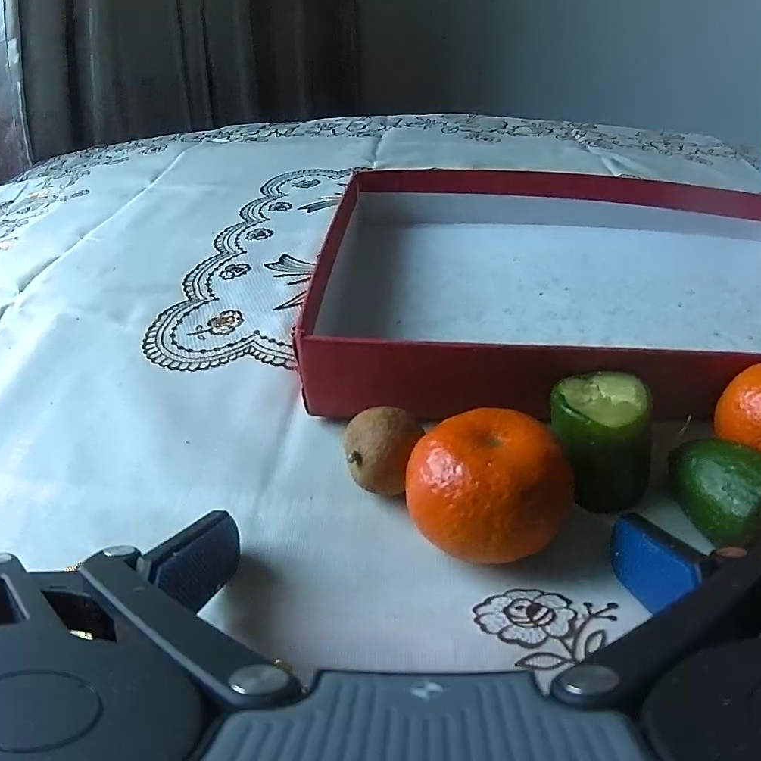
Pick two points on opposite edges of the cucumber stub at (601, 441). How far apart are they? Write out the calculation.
Physical size ≈ 4.2 cm
Edges: (601, 372), (601, 512)
Size in pixels = 512 − 372 = 140 px
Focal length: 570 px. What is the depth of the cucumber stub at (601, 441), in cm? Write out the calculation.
Depth = focal length × physical size ÷ size in pixels = 570 × 4.2 ÷ 140 = 17.1 cm
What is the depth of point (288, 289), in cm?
27.2
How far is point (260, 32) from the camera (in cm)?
97.4
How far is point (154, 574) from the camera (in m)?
0.096
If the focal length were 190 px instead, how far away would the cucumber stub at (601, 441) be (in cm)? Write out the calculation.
Depth = focal length × physical size ÷ size in pixels = 190 × 4.2 ÷ 140 = 5.7 cm
